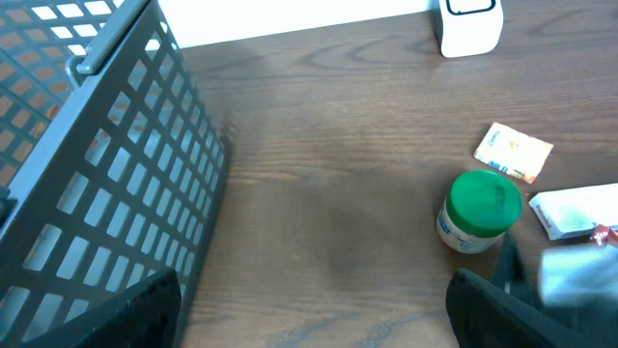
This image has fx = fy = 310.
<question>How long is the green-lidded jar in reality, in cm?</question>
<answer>Approx. 9.4 cm.</answer>
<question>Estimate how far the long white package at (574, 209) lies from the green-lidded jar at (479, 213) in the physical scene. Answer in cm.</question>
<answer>Approx. 13.7 cm.</answer>
